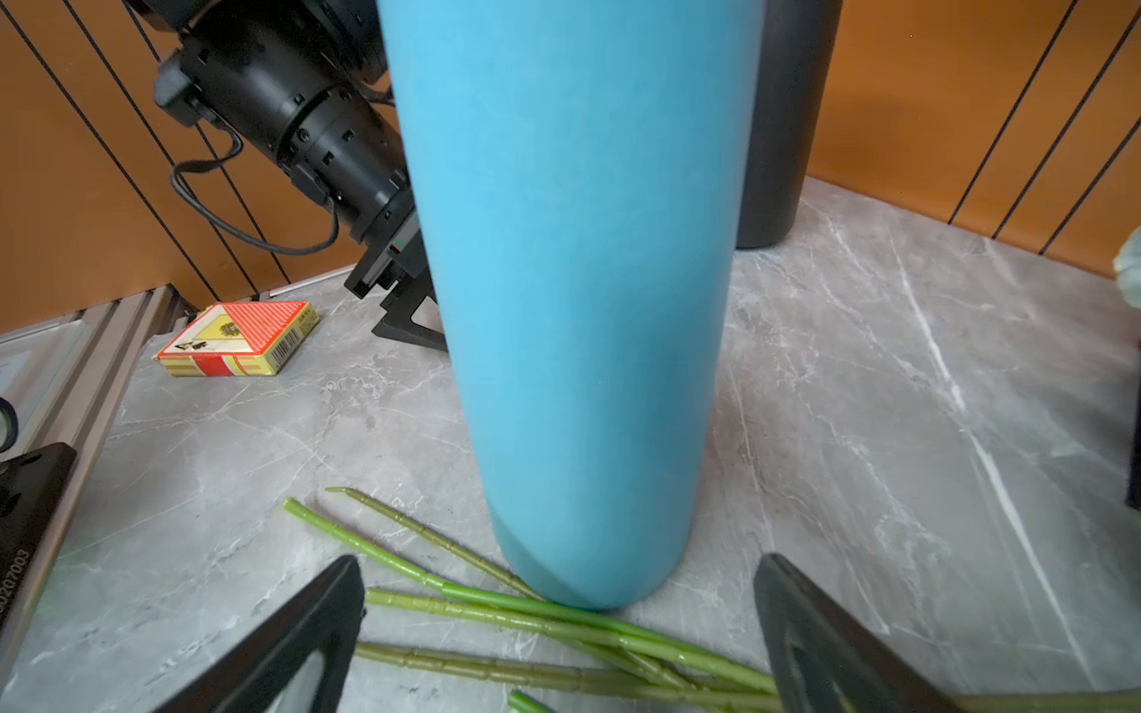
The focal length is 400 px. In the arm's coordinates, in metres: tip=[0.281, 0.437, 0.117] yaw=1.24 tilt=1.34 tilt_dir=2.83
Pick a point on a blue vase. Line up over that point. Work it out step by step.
Blue vase: pixel (575, 308)
Where the gripper would land: (578, 689)
Gap right in the picture ≈ 0.007 m
Gap up in the picture ≈ 0.031 m
Picture right, in the arm's axes = (cos(yaw), sin(yaw)) = (cos(1.24), sin(1.24)) = (0.325, 0.946)
Picture up, in the arm's axes = (-sin(yaw), cos(yaw)) = (-0.946, 0.325)
Move = gap right × picture right + gap up × picture up = 0.007 × (0.325, 0.946) + 0.031 × (-0.946, 0.325) = (-0.027, 0.017) m
Target = tip + move = (0.281, 0.437) + (-0.027, 0.017) = (0.254, 0.454) m
Length of the move = √((-0.027)² + 0.017²) = 0.032 m
Lined up already (within 0.02 m)? 0.032 ≥ 0.02, so no
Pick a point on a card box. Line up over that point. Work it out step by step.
Card box: pixel (240, 340)
Where the gripper would land: (578, 689)
Gap right in the picture ≈ -0.260 m
Gap up in the picture ≈ 0.203 m
Picture right, in the arm's axes = (cos(yaw), sin(yaw)) = (cos(1.24), sin(1.24)) = (0.325, 0.946)
Picture up, in the arm's axes = (-sin(yaw), cos(yaw)) = (-0.946, 0.325)
Move = gap right × picture right + gap up × picture up = -0.260 × (0.325, 0.946) + 0.203 × (-0.946, 0.325) = (-0.277, -0.180) m
Target = tip + move = (0.281, 0.437) + (-0.277, -0.180) = (0.004, 0.257) m
Length of the move = √((-0.277)² + (-0.180)²) = 0.330 m
Lined up already (within 0.02 m)? 0.330 ≥ 0.02, so no
